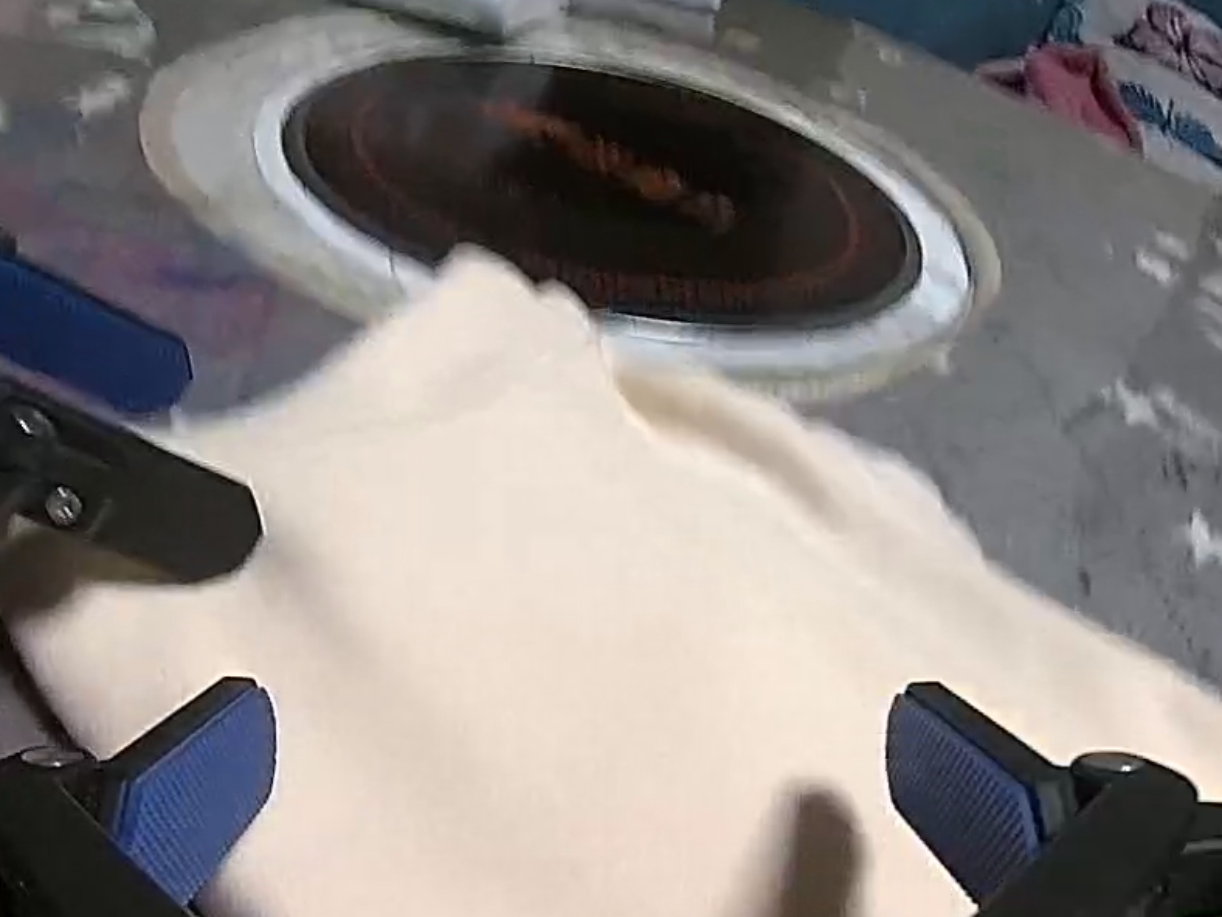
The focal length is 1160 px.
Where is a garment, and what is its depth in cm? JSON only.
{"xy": [582, 635], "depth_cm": 18.9}
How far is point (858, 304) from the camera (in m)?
0.369
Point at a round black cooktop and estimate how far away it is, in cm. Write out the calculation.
Location: (642, 194)
Edge pixels: (293, 110), (919, 266)
Size in pixels = √((919 - 293)² + (266 - 110)²) = 645 px
Real size ≈ 23.8 cm
Depth = focal length · real size / size in pixels = 1160 · 23.8 / 645 = 42.8 cm
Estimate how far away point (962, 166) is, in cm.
49.8
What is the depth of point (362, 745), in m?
0.168
